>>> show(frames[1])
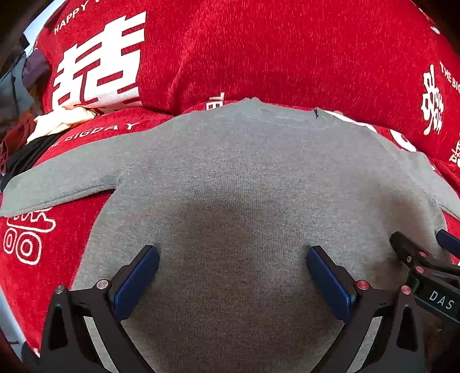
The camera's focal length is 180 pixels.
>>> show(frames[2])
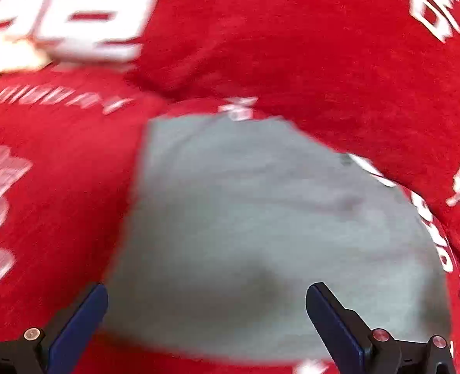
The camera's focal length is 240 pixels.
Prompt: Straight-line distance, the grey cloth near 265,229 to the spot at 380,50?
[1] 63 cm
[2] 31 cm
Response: 2

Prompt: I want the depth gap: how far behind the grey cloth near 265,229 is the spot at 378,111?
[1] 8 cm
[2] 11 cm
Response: 2

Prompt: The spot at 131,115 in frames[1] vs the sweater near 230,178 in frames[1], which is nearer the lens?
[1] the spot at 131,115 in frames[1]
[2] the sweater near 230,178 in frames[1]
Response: 2

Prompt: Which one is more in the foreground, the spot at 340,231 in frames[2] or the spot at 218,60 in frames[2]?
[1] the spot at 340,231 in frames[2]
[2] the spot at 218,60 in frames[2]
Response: 1

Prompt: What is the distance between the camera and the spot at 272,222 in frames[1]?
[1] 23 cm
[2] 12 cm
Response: 2

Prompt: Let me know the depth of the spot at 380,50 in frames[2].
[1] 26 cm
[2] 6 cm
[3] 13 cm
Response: 1

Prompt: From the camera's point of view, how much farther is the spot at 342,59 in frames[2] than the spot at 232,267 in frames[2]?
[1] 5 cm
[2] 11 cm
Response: 2

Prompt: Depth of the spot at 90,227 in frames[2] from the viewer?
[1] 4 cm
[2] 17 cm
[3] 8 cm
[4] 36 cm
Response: 2

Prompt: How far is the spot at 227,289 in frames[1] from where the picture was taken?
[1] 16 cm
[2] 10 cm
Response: 2

